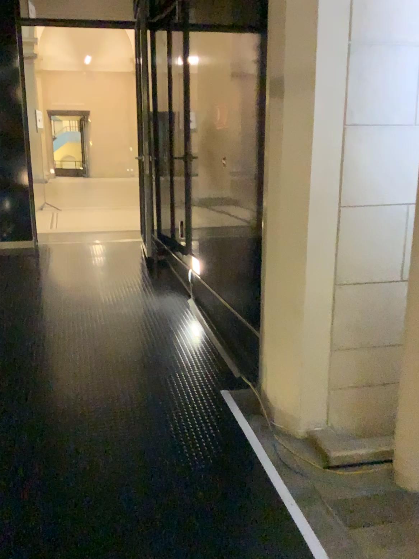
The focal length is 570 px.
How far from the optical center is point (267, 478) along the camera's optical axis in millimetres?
2516

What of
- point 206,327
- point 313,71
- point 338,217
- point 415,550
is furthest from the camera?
point 206,327

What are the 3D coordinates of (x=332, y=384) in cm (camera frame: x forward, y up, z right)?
(313, -57, 67)

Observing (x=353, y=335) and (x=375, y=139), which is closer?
(x=375, y=139)

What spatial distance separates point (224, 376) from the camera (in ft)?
11.9

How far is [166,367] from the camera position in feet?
12.0

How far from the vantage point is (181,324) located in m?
4.49

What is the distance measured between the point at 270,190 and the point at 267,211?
0.12m

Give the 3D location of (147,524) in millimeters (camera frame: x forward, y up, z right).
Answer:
(2253, -974, -249)

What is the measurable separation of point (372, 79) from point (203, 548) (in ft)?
7.34

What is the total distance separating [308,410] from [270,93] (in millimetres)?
1690

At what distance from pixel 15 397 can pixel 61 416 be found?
0.33 metres

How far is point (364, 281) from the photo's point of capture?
302cm

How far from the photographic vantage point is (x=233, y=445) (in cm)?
280

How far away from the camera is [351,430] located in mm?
3177

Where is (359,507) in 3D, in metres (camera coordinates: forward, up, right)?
(2.53, -1.01, 0.67)

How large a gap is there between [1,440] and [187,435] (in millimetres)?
925

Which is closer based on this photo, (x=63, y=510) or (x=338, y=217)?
(x=63, y=510)

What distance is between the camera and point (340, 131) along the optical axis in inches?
111

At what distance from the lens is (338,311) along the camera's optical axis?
3045 millimetres

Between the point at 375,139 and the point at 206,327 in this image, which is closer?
the point at 375,139

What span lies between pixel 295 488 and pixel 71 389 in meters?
1.44

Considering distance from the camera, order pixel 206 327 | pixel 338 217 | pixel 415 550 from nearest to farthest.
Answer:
pixel 415 550 < pixel 338 217 < pixel 206 327
